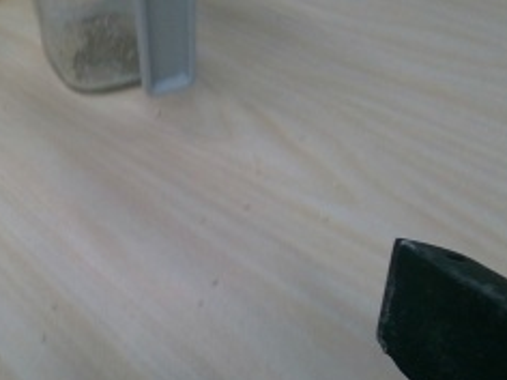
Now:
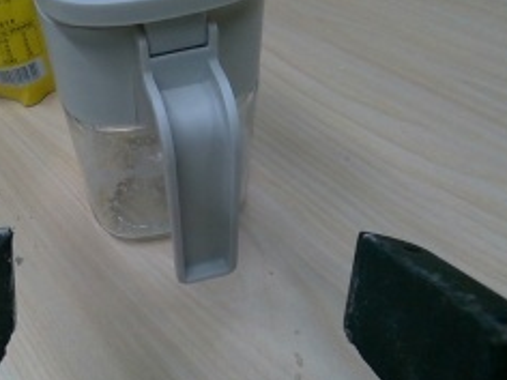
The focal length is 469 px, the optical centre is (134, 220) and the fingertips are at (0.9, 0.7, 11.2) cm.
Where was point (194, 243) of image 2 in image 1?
[160, 57]
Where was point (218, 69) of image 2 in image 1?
out of view
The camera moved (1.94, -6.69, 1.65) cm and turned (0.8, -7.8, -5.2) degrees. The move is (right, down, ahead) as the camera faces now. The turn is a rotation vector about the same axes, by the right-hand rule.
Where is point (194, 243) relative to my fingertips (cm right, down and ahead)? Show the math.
Match in image 1: (160, 57)
Lens distortion: small
Corrected for the turn = (160, 57) rotated by (-0.8, 7.8, 5.2) degrees = (239, 67)
Disparity in y = 67 − 243 = -176 px
Pixels from centre = 67 − 220 = -153 px
Depth = (focal length × move down − pixels from centre × move ahead) / disparity = (469 × (-6.69) − (-153) × 1.65) / (-176) = (-3137.61 − (-252.45)) / (-176) = -2885.16 / (-176) = 16.4 cm
Right of the camera = (x − centre x) × depth / focal length = (194 − 134) × 16.4 / 469 = 2.1 cm
Down from the camera = (y − centre y) × depth / focal length = (243 − 220) × 16.4 / 469 = 0.8 cm
From the fingertips = (right, down, depth) − fingertips = (2.1, 0.8, 16.4) − (0.9, 0.7, 11.2) = (1.2, 0.1, 5.2) cm
Would closing now pinch that exact spot? no
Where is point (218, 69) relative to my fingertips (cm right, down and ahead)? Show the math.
Match in image 1: out of view, so can't triangulate
Estimated depth ≈ 13.3 cm
Right of the camera = (x − centre x) × depth / focal length = (218 − 134) × 13.3 / 469 = 2.4 cm
Down from the camera = (y − centre y) × depth / focal length = (69 − 220) × 13.3 / 469 = -4.3 cm
From the fingertips = (right, down, depth) − fingertips = (2.4, -4.3, 13.3) − (0.9, 0.7, 11.2) = (1.5, -5.0, 2.1) cm
Would closing now pinch that exact spot? no
